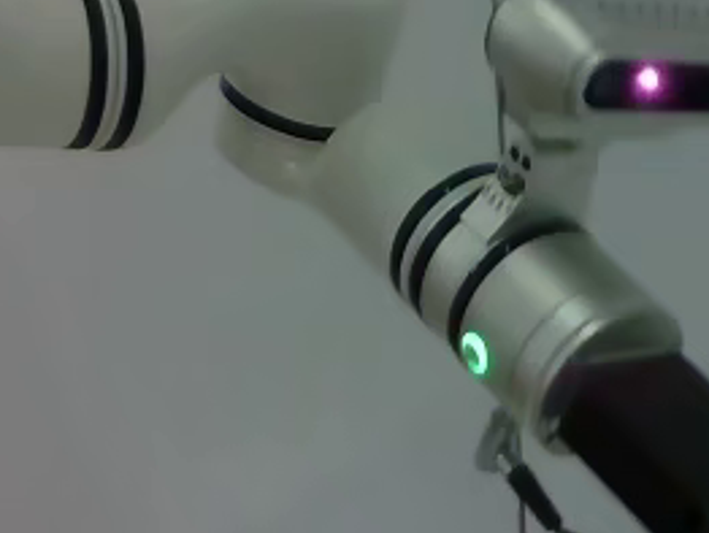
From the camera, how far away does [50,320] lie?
81.5 cm

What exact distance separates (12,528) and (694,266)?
0.36m

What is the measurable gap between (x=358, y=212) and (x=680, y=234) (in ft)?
1.00

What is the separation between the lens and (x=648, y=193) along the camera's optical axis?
0.81 meters

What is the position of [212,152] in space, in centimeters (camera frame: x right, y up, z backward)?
(-6.7, 5.4, -80.5)

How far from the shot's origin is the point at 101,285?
81.2 cm

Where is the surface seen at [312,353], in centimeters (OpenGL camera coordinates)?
(-2.1, -4.3, -81.8)

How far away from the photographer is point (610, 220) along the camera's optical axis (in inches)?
32.01

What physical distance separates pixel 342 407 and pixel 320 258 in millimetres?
76

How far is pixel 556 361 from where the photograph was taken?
0.49 metres

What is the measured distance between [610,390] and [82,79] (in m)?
0.18

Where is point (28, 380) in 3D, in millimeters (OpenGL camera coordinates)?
(-155, -55, -819)

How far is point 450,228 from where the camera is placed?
530mm

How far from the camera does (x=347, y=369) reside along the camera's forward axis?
820 mm

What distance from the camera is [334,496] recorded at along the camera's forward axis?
82.9 centimetres

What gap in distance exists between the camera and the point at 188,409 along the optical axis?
0.82 metres
